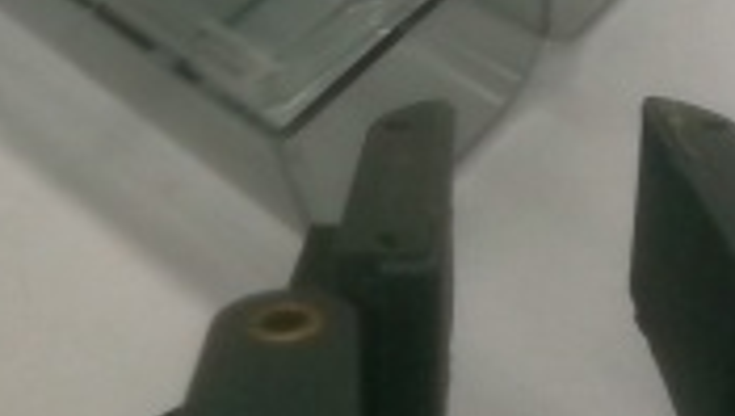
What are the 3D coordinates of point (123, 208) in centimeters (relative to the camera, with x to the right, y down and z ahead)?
(-4.4, 0.0, 17.5)

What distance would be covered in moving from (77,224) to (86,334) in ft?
0.074

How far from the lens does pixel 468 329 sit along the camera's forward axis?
153mm

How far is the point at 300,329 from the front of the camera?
0.071 meters

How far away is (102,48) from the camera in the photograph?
0.633 ft

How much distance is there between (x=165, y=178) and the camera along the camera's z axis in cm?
17.7

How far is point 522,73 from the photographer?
0.178 m

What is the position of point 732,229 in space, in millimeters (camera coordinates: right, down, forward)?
(31, 2, 75)

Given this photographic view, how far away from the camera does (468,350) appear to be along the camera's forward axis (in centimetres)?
15.1

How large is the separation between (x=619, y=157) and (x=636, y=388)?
0.144 feet

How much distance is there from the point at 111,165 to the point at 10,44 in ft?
0.143

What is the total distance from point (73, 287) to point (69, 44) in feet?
0.189

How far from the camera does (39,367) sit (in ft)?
0.528

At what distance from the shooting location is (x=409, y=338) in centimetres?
7.5

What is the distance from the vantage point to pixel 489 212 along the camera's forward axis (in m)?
0.163

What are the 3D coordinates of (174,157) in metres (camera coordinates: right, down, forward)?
(-0.036, -0.010, 0.180)

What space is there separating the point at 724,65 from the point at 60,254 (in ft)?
0.429
